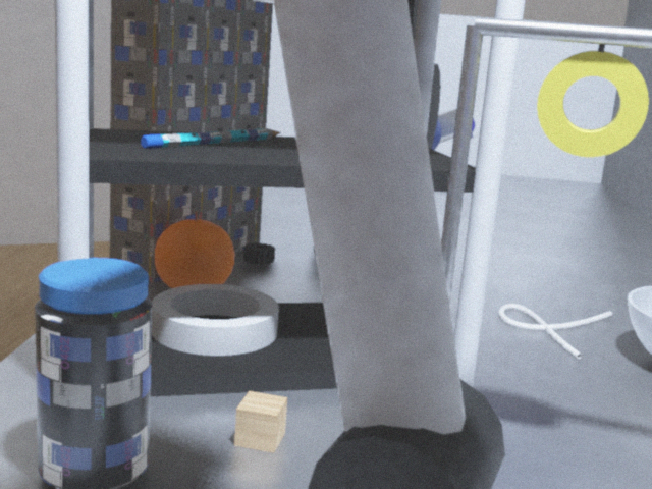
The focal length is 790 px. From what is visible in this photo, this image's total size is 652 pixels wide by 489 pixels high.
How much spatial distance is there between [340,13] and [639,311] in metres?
0.508

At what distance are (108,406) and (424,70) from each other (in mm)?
430

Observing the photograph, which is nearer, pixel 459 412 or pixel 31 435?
pixel 459 412

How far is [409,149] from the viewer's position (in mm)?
298

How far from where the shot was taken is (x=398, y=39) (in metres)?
0.294

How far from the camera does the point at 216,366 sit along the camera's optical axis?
607 mm

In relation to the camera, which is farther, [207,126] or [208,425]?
[207,126]

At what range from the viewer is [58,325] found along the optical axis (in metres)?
0.427

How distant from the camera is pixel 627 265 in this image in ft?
3.454

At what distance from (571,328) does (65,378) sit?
20.96 inches

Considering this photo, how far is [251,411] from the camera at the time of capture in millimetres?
517

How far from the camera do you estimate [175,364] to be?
23.82 inches

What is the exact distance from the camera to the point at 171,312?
644 mm

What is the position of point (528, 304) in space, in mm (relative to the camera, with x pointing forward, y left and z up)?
(863, -220, -65)

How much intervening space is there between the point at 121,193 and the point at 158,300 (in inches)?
8.04

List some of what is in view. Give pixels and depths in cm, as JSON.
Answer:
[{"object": "jar", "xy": [93, 373], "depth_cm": 43.3}, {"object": "gear", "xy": [259, 254], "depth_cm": 92.5}]

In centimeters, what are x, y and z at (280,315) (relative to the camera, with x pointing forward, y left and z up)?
(72.5, 4.1, -6.5)

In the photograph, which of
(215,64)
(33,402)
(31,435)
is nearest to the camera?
(31,435)
